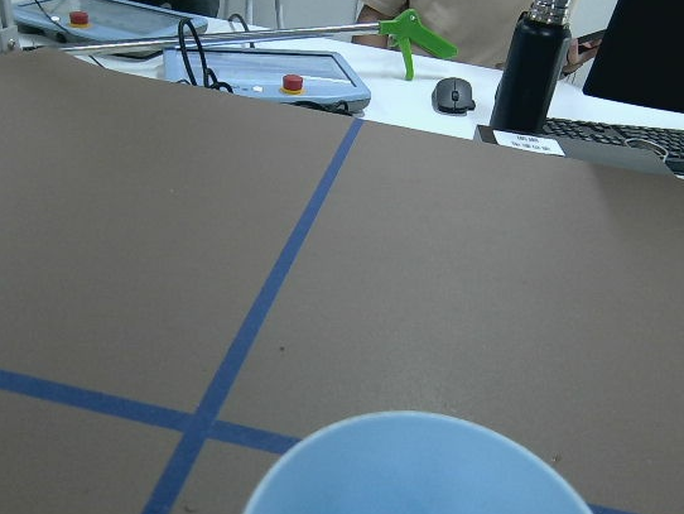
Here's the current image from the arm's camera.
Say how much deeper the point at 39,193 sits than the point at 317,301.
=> Measured from the camera, the point at 39,193 sits behind the point at 317,301 by 6.3 cm.
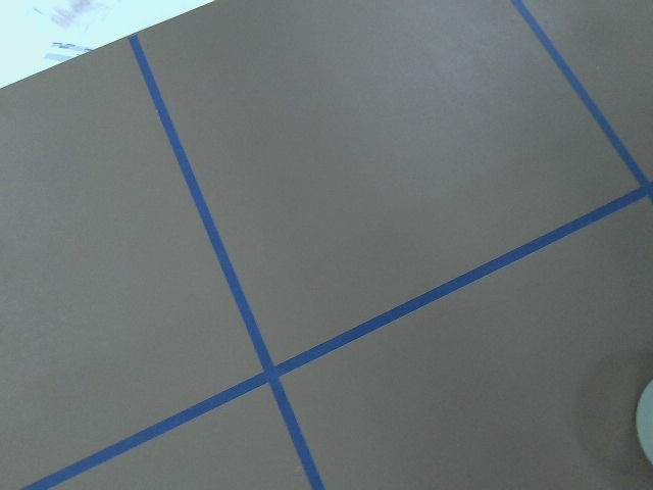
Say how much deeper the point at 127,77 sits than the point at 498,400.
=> Measured from the camera, the point at 127,77 sits behind the point at 498,400 by 8.9 cm.
